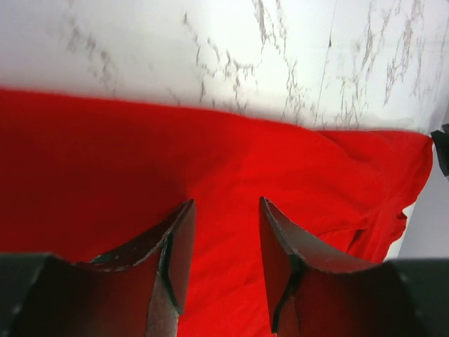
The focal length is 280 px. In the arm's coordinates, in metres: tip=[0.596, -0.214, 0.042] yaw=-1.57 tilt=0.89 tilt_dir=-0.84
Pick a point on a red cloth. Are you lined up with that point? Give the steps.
Red cloth: pixel (94, 170)
Where the gripper would land if it went straight down: (207, 195)
Gap right in the picture ≈ -0.059 m
Gap up in the picture ≈ 0.030 m
Picture right, in the arm's axes = (cos(yaw), sin(yaw)) = (cos(-1.57), sin(-1.57)) = (0.001, -1.000)
Picture up, in the arm's axes = (-sin(yaw), cos(yaw)) = (1.000, 0.001)
Move = gap right · picture right + gap up · picture up = -0.059 · (0.001, -1.000) + 0.030 · (1.000, 0.001) = (0.030, 0.059) m
Target = tip + move = (0.596, -0.214) + (0.030, 0.059) = (0.626, -0.155) m
Length of the move = √(0.030² + 0.059²) = 0.066 m
Lined up (within 0.02 m)? 0.066 ≥ 0.02, so no
